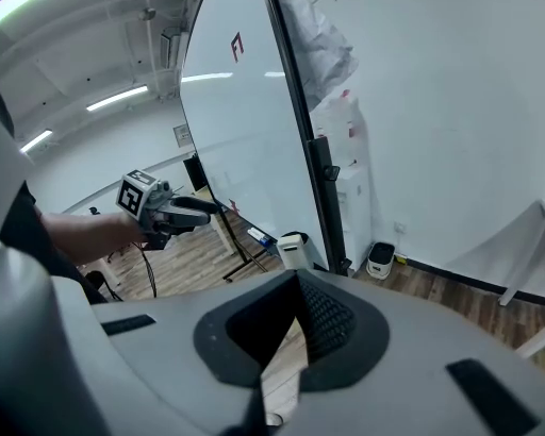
Not the pixel distance, the real one: how far is the point at (226, 207) from the point at (161, 124)? 428.8 cm
Which is nearer to us in this shot, the point at (247, 215) or the point at (161, 124)? the point at (247, 215)
Does the gap between the lens and the point at (381, 279) exceed 200 cm? no
What's the depth of the point at (387, 113) in this frame? 68.1 cm
The point at (220, 72) closer than the point at (343, 173)? yes
